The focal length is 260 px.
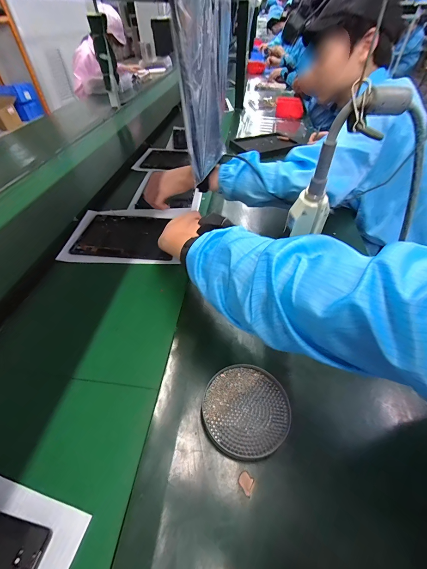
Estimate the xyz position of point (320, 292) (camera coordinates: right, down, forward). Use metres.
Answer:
(0.088, 0.006, 0.211)

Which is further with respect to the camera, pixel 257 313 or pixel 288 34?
pixel 288 34

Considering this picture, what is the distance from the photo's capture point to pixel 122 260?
0.57 metres

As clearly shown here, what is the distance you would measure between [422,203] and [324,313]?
2.263 feet

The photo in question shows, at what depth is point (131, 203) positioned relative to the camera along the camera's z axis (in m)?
0.71

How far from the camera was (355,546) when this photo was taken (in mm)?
321

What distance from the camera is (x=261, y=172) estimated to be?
53.9 cm

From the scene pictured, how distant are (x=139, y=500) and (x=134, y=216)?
590mm

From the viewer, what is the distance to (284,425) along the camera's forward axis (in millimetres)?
335

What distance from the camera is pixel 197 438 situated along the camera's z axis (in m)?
0.33

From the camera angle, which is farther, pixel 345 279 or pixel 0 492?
pixel 0 492

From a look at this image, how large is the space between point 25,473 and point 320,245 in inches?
16.64

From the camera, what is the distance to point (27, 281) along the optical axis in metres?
0.51

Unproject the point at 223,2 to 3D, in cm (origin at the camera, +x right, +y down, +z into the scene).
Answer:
(2.4, -64.2, 58.4)

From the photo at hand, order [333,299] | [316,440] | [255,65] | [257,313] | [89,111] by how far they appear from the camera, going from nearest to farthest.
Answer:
[333,299], [257,313], [316,440], [89,111], [255,65]

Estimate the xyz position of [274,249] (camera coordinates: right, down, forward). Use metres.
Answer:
(0.058, -0.033, 0.246)

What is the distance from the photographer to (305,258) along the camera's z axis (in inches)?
9.71

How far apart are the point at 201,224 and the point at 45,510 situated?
0.41 m

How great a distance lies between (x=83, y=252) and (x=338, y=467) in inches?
24.42

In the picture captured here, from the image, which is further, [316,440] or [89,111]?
[89,111]

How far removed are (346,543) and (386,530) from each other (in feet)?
0.19

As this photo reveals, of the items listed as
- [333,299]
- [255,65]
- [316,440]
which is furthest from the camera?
[255,65]

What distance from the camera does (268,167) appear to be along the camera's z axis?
1.772 feet
